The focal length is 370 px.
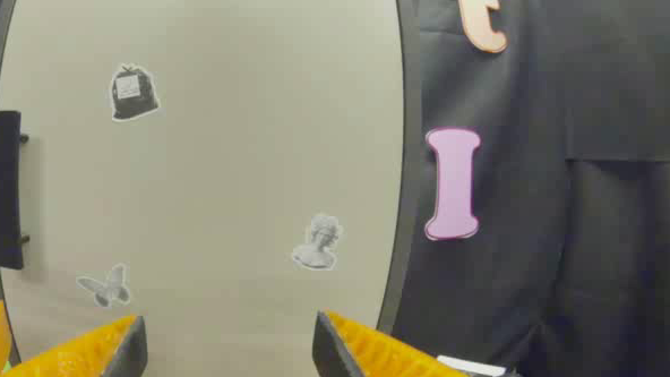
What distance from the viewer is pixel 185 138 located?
0.894ft

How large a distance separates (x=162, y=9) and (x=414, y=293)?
0.820 metres

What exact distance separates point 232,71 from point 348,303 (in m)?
0.241

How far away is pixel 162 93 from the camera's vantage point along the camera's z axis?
26.5 cm

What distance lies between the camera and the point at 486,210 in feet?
2.961

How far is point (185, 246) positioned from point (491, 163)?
0.834 metres

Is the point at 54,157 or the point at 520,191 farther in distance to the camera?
the point at 520,191

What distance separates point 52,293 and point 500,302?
1018mm

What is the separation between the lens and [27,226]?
0.240 metres

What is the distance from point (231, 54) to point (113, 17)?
114 mm

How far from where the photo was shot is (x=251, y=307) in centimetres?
29.4

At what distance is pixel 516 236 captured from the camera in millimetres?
926

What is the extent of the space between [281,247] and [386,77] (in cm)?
18.4

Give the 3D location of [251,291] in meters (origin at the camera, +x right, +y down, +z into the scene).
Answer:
(-0.065, 0.096, 0.293)

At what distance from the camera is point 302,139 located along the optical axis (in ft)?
0.968

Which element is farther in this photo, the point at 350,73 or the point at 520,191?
the point at 520,191

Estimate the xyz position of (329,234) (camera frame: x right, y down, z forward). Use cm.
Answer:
(-0.3, 4.2, 30.5)

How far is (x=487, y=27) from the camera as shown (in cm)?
92.0

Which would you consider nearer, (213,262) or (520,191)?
(213,262)

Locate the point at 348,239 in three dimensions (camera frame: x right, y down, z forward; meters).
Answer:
(0.012, 0.047, 0.310)

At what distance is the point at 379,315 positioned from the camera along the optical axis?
1.064 ft
